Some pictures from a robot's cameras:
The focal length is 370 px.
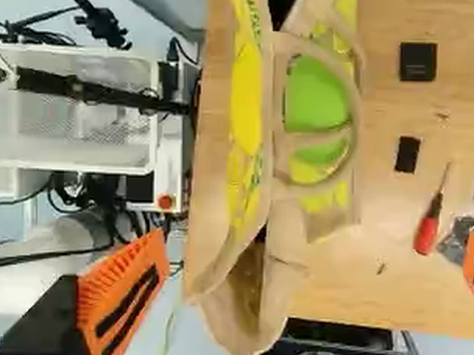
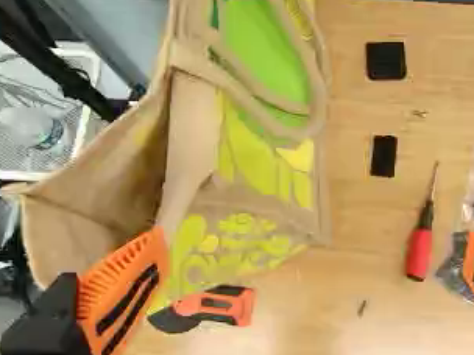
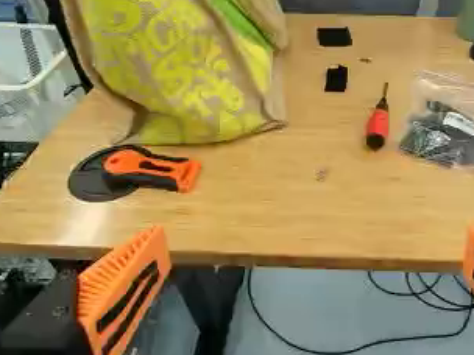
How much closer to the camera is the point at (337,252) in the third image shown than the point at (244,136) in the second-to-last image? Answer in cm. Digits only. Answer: 5.3
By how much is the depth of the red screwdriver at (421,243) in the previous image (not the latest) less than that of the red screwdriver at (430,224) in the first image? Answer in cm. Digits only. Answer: 13.9
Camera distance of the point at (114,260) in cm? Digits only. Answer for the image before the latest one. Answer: 16.4
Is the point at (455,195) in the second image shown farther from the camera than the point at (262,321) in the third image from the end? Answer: Yes.
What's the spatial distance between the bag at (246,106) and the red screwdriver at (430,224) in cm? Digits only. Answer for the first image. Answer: 36.2
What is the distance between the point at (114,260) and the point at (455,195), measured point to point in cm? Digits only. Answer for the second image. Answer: 46.4
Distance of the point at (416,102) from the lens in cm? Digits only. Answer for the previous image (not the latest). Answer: 51.9
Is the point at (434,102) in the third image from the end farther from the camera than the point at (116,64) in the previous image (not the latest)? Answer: No.
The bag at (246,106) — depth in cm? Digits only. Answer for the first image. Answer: 53.3
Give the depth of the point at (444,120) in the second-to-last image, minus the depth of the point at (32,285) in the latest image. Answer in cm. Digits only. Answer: -23.0
